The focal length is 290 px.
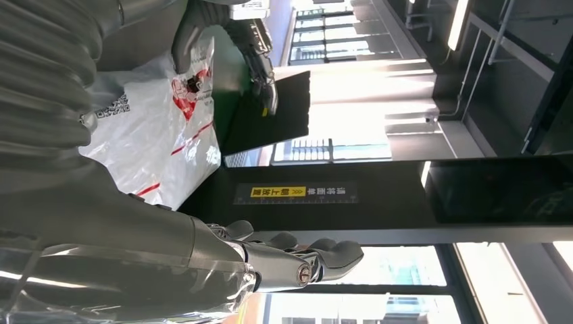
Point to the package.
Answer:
(155, 129)

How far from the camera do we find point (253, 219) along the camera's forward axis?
18.06 inches
